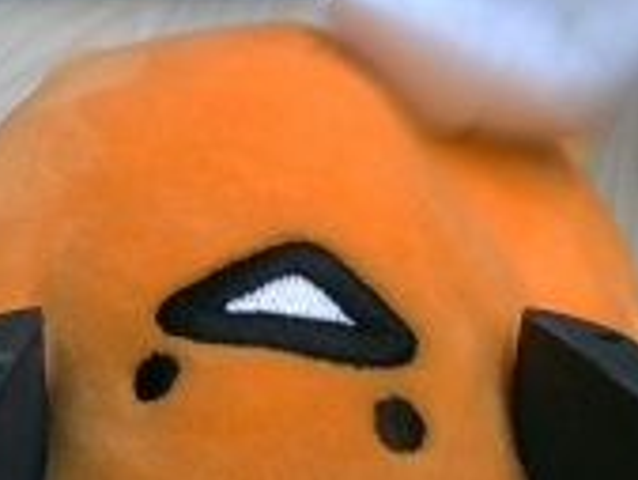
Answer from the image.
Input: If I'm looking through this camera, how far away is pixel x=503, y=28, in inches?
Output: roughly 5.3 in
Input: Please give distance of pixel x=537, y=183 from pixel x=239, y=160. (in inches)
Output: roughly 1.8 in
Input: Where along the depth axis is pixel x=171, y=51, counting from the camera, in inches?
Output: roughly 4.5 in
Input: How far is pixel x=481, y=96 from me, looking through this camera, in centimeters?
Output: roughly 13.0 cm
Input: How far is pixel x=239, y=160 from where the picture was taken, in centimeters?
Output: roughly 9.8 cm
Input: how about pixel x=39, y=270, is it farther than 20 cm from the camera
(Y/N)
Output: N
